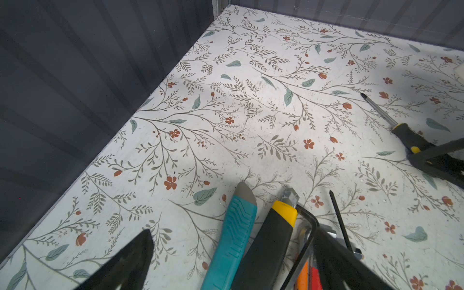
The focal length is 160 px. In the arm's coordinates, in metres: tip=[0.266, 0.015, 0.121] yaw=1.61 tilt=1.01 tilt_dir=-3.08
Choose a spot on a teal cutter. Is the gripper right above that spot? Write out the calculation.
Teal cutter: at (235, 233)
Spot straight below the gripper: (233, 244)
Error right in the picture ≈ 0.002 m
Error up in the picture ≈ 0.009 m
Picture right, in the arm's axes = (cos(yaw), sin(yaw)) = (cos(1.61), sin(1.61)) = (-0.039, 0.999)
Picture up, in the arm's axes = (-sin(yaw), cos(yaw)) = (-0.999, -0.039)
Move = error right × picture right + error up × picture up = 0.002 × (-0.039, 0.999) + 0.009 × (-0.999, -0.039) = (-0.009, 0.002) m
Target = tip + move = (0.266, 0.015) + (-0.009, 0.002) = (0.257, 0.017) m
Distance to move = √((-0.009)² + 0.002²) = 0.009 m
Lined up (within 0.02 m)? 0.009 < 0.02, so yes
